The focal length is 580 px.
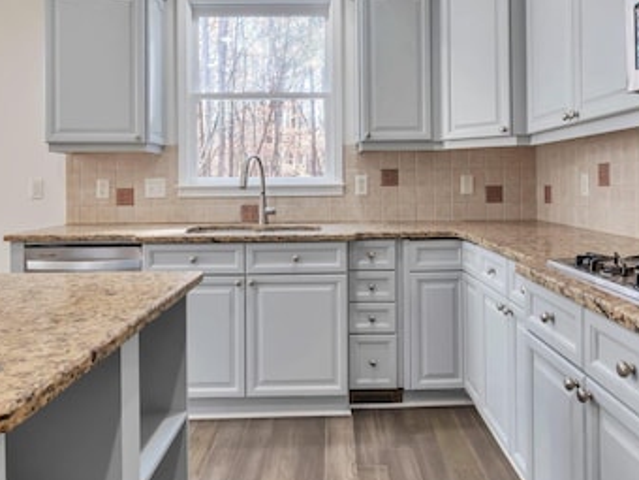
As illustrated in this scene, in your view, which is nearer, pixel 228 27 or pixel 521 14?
pixel 521 14

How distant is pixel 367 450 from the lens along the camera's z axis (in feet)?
8.26

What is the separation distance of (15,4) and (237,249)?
207 centimetres

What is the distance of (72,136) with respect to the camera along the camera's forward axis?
3.05 metres

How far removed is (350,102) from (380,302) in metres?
1.23

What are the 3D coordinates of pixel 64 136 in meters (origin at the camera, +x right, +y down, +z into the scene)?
(-1.34, -0.55, 3.05)

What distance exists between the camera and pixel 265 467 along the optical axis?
2411 mm

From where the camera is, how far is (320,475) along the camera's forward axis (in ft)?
7.65

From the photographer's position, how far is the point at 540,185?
334 cm

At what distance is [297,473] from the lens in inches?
92.7

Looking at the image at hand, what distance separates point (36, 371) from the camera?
80 centimetres

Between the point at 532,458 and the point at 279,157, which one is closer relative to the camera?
the point at 532,458

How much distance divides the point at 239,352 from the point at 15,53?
222 cm

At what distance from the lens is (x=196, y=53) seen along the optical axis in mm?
3402

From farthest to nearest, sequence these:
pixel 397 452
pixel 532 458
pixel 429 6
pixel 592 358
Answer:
pixel 429 6, pixel 397 452, pixel 532 458, pixel 592 358

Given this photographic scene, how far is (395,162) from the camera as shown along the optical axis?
3396mm

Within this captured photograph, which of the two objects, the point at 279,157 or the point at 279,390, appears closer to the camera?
the point at 279,390

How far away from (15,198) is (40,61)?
0.82 m

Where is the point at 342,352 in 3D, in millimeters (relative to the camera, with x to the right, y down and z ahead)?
(117, 532, 2841)

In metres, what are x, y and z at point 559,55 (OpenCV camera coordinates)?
(0.97, -0.74, 2.25)

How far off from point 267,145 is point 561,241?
1.84 m

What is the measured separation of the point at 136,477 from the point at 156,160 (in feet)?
8.08

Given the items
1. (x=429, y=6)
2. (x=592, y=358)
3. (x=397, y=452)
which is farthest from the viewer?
(x=429, y=6)
